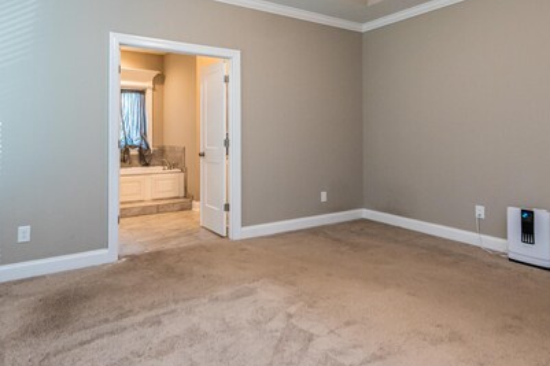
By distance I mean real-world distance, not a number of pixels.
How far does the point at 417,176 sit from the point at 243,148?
2.15 meters

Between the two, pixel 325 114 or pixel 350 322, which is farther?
pixel 325 114

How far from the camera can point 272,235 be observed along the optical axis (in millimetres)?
4447

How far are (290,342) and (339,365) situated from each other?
12.3 inches

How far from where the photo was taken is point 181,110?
20.7 feet

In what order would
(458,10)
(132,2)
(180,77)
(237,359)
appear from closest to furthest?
(237,359) < (132,2) < (458,10) < (180,77)

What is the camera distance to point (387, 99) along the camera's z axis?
489cm

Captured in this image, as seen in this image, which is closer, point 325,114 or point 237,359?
point 237,359

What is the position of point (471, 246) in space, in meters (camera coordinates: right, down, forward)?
(2.01, 0.62, 4.08)

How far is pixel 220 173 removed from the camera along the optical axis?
435 centimetres

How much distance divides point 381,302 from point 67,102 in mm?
2990

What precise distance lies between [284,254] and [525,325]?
6.38 feet

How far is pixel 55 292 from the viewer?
2.77 m

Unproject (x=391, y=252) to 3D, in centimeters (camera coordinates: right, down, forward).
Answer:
(114, 66, 386)

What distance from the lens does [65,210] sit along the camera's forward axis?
3.17m

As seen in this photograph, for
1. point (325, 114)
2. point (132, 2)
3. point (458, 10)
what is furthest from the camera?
point (325, 114)

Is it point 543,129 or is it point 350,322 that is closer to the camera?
point 350,322

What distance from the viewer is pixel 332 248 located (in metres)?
3.98

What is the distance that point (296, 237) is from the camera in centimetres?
436

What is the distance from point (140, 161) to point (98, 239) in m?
3.56

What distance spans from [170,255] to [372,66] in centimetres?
357

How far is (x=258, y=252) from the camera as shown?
3.81 meters

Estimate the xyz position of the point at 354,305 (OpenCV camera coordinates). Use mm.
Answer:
(534, 813, 2703)
